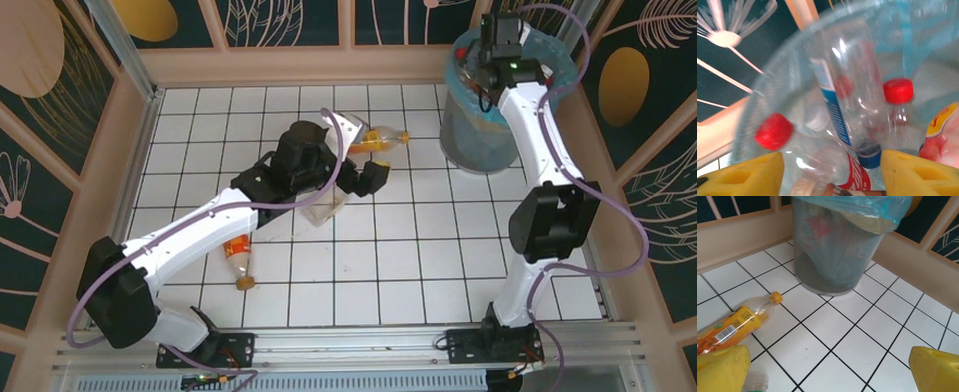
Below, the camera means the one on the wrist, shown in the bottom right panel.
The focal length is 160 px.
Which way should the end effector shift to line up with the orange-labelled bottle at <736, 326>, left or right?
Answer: Easy: left.
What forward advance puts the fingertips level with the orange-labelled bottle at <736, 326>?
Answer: 179 millimeters forward.
